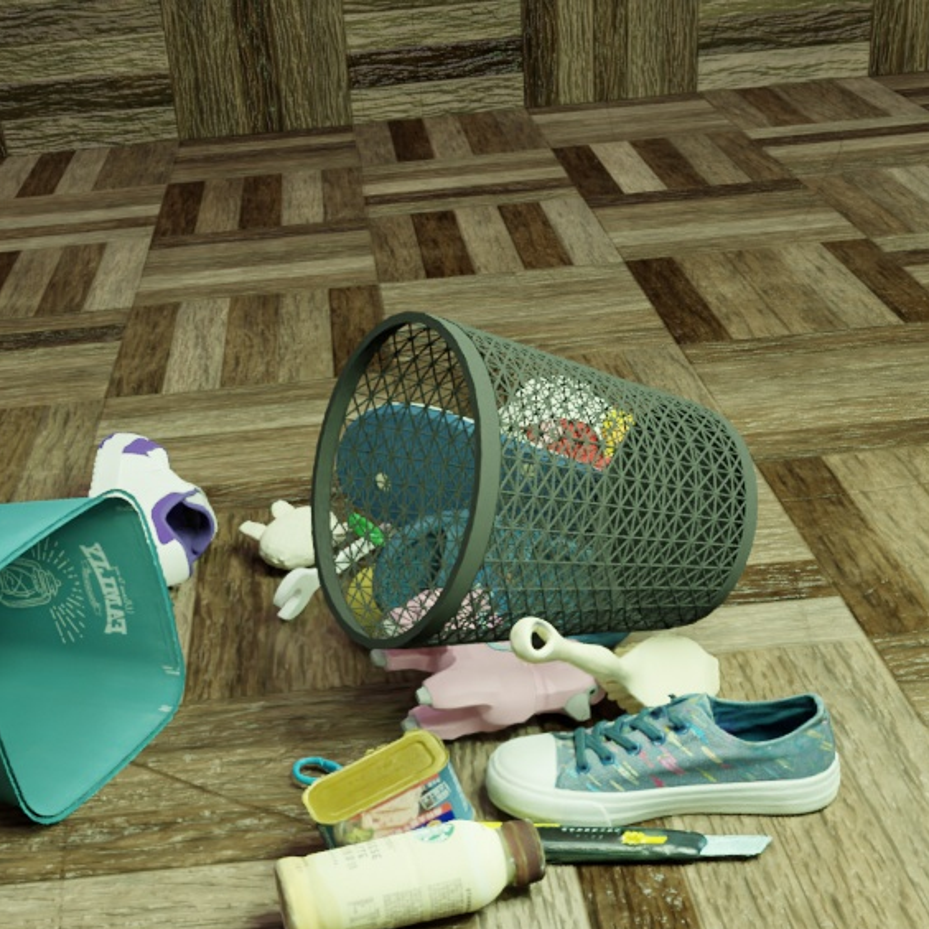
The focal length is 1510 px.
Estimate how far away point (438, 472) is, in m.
1.225
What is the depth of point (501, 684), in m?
1.063
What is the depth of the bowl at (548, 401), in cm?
149.7
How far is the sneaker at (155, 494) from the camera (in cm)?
138.4
